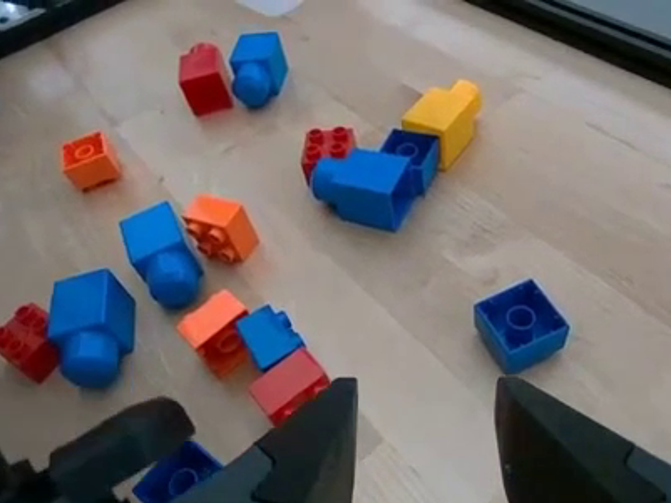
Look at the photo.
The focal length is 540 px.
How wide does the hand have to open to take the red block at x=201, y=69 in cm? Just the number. 3.7
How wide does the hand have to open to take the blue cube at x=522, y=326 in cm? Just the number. 3.6
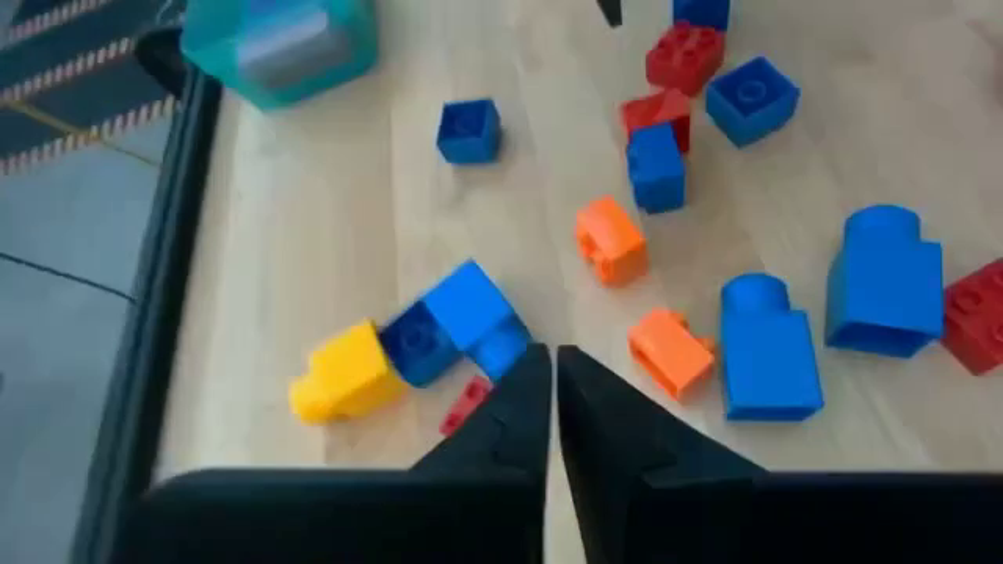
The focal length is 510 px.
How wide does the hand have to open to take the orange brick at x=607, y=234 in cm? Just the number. 2.7
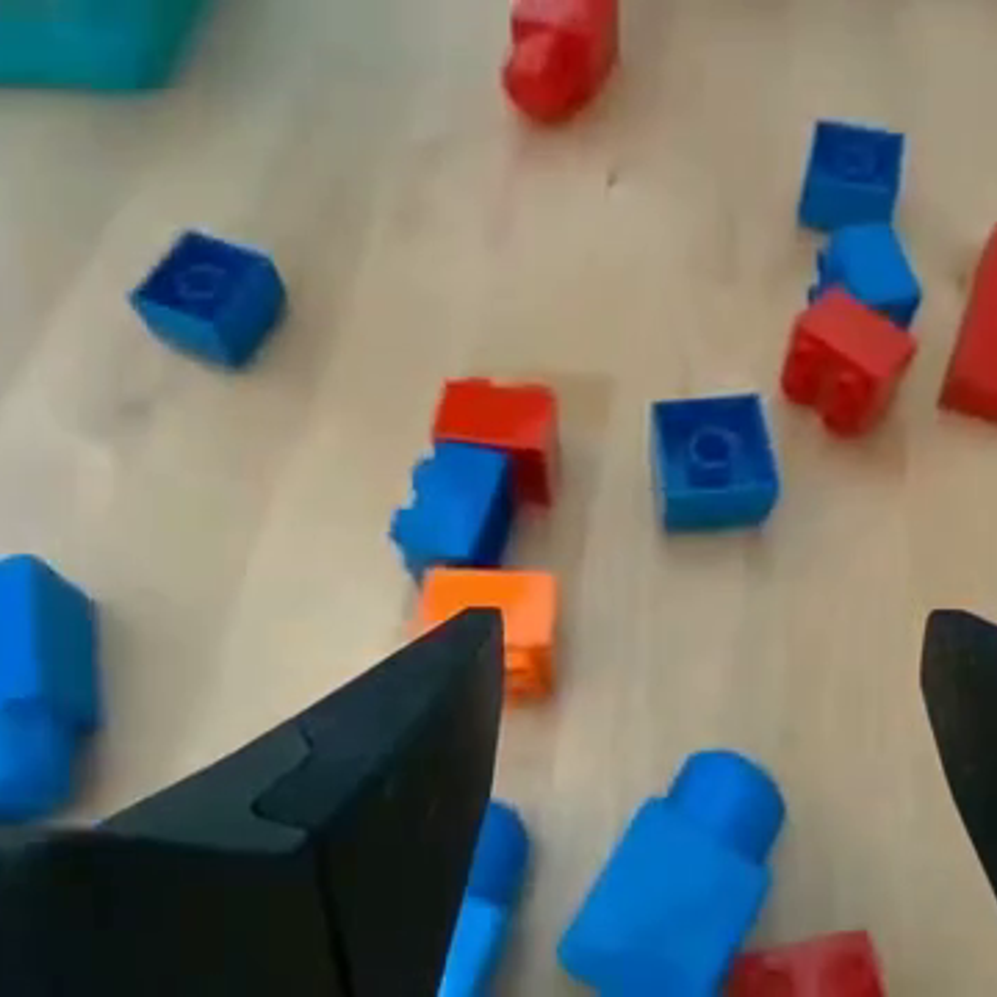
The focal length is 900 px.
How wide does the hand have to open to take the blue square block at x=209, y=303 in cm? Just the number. 3.8
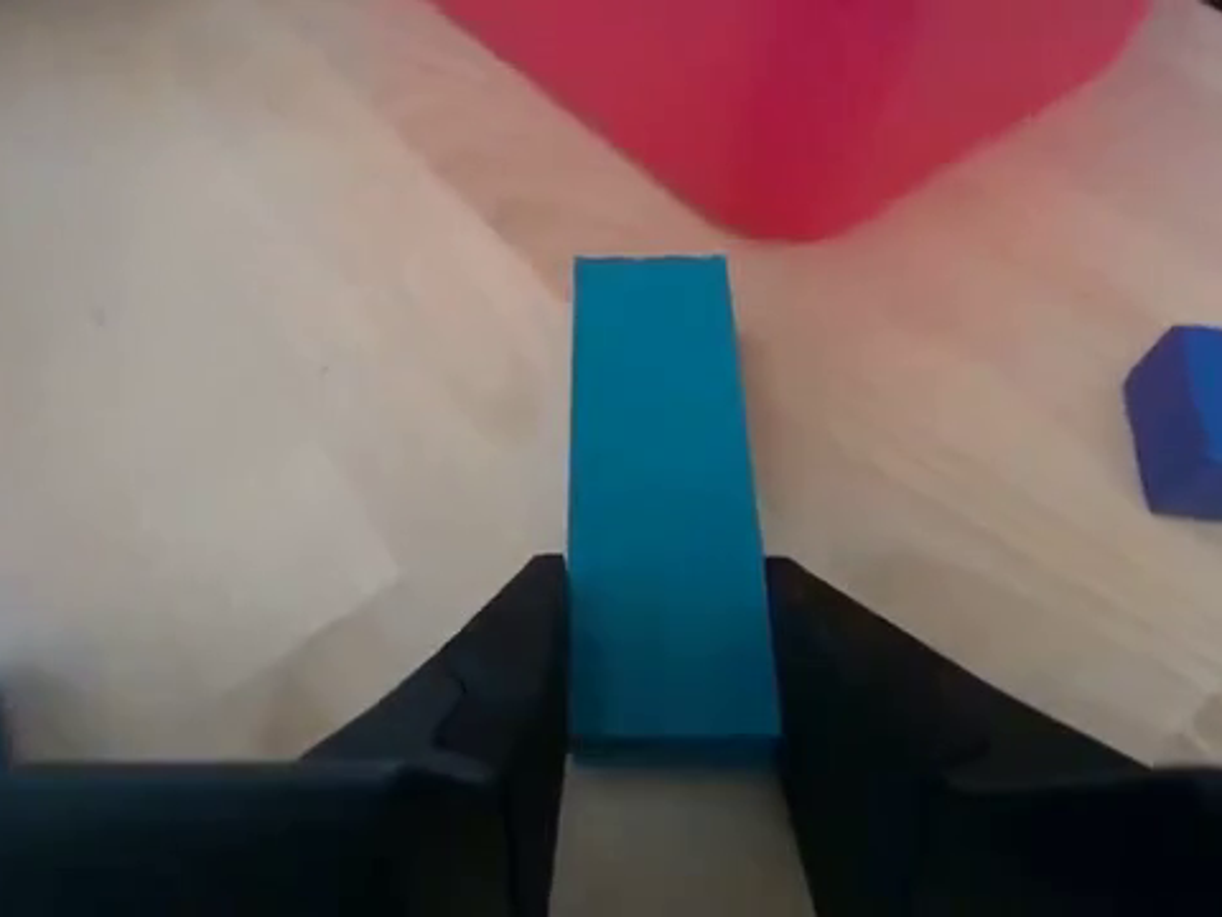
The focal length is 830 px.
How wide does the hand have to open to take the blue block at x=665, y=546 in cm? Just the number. 2.0
